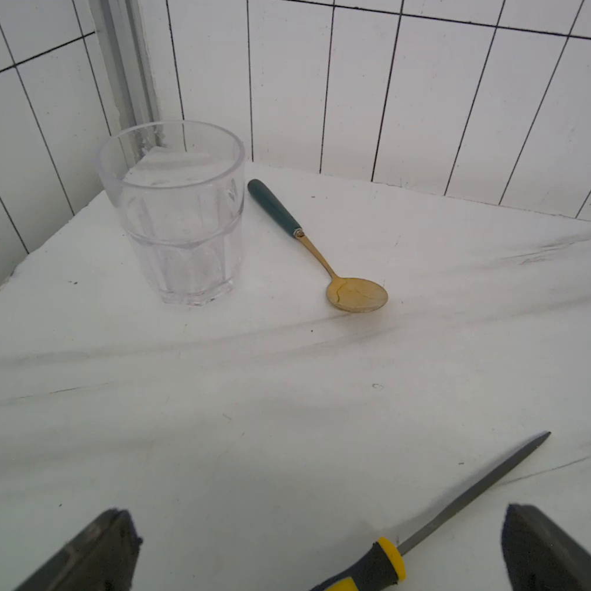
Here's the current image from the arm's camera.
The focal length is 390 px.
Along the gripper's pointing direction, how far is the fingertip plane from the gold spoon located at (355, 294)?
a. 181 mm b. 84 mm
a
distance left right from fingers to the gold spoon located at (355, 294)?
a. left: 36 mm b. right: 36 mm
b
